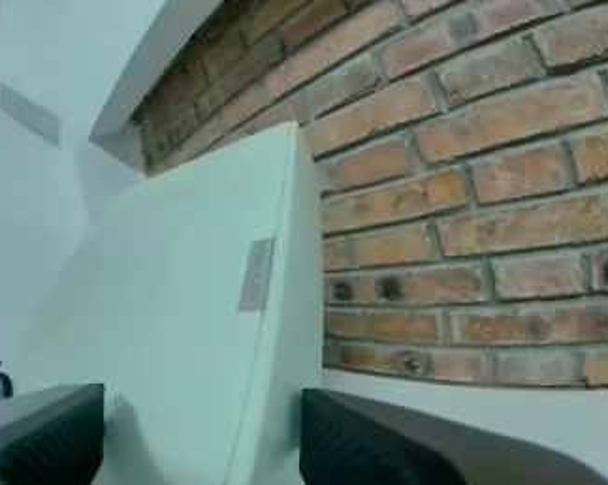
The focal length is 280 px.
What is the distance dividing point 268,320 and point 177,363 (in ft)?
0.113

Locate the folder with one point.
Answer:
[194, 339]

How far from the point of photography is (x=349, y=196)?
431 millimetres

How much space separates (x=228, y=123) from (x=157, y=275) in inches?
18.97

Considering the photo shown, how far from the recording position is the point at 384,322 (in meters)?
0.441

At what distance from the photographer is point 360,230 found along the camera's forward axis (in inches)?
17.08

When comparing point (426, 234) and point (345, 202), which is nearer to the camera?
point (426, 234)

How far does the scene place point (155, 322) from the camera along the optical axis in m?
0.095

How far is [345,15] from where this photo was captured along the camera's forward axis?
1.166 ft

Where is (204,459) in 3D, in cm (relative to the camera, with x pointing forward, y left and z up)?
(6.2, 2.2, -5.9)

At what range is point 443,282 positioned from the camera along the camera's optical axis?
0.384 m

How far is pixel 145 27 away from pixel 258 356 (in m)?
0.532

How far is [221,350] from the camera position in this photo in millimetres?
88

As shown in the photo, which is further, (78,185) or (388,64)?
(78,185)

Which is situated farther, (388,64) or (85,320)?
(388,64)

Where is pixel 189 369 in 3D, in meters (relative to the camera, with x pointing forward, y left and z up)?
(0.084, 0.036, -0.043)

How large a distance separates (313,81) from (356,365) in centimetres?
45.5

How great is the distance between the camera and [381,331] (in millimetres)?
447
